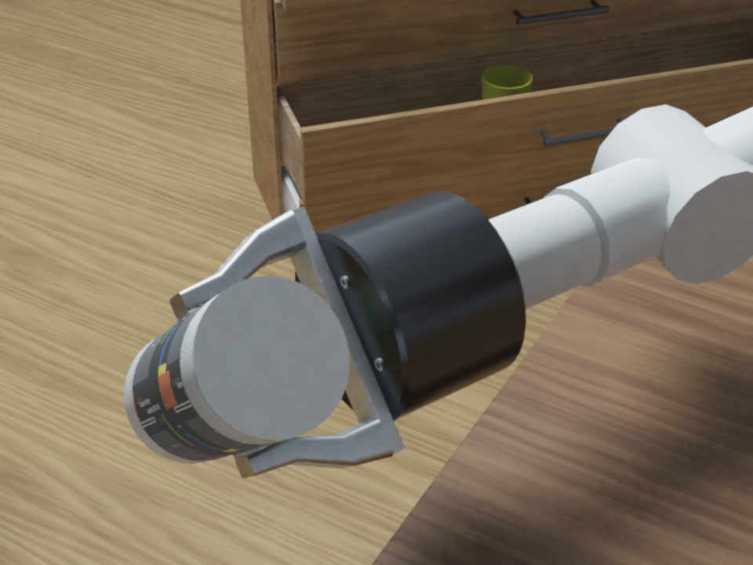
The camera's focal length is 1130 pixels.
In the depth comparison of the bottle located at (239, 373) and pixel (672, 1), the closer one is the bottle located at (239, 373).
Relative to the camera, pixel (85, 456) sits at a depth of 1389 mm.
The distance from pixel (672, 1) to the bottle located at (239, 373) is 1513 mm.
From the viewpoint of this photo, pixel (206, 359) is 349 mm away.
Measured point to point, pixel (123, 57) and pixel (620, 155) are 1888 mm apart.
